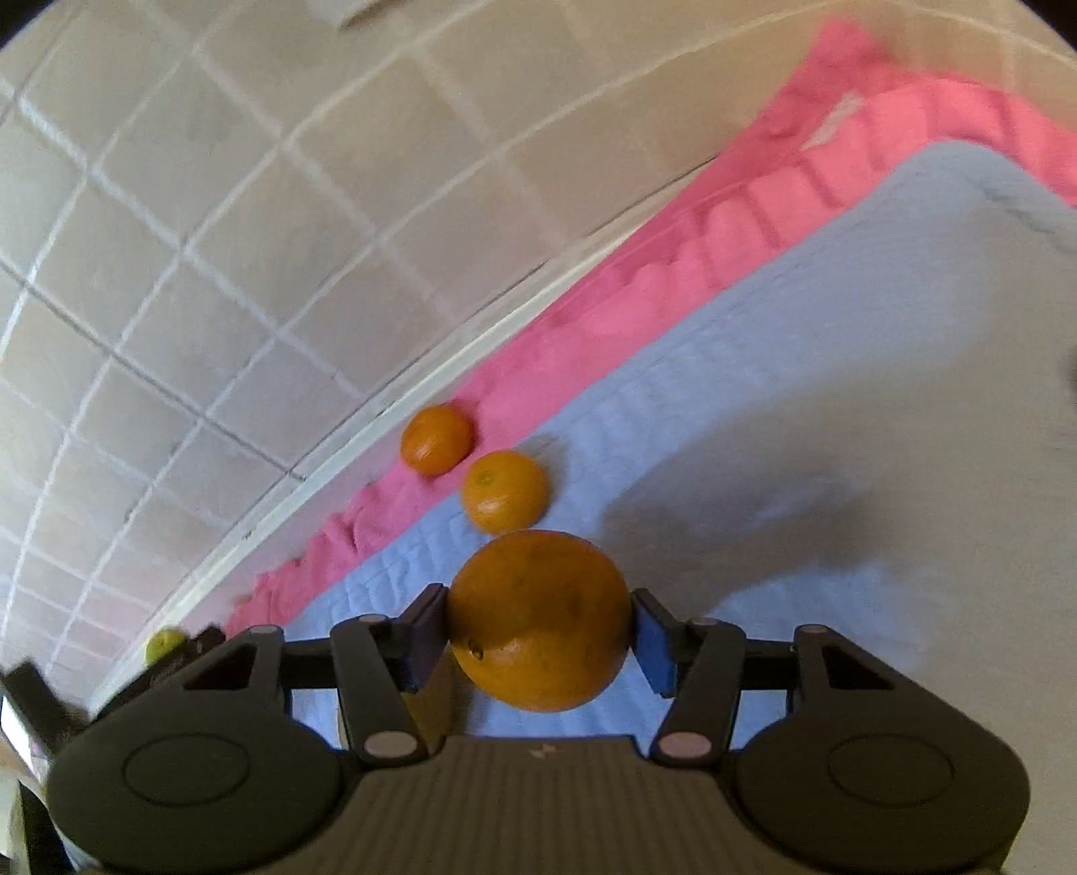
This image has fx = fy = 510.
**Question:** If this picture were rotated 90 degrees clockwise, which of the small orange located at (439, 439) or the orange fruit located at (540, 606) would be further left?
**Answer:** The orange fruit.

**Question:** Reading the photo row by row from the bottom, which of the small orange located at (439, 439) or the orange fruit located at (540, 606) would you reach first?
**Answer:** The orange fruit.

**Question:** Would it be a mistake to say the orange fruit located at (540, 606) is farther from the camera than the small orange located at (439, 439)?
**Answer:** Yes.

**Question:** If an ultrasonic sensor beside the lens pinged both, which echo would return first: the orange fruit located at (540, 606) or the small orange located at (439, 439)?
**Answer:** The orange fruit.

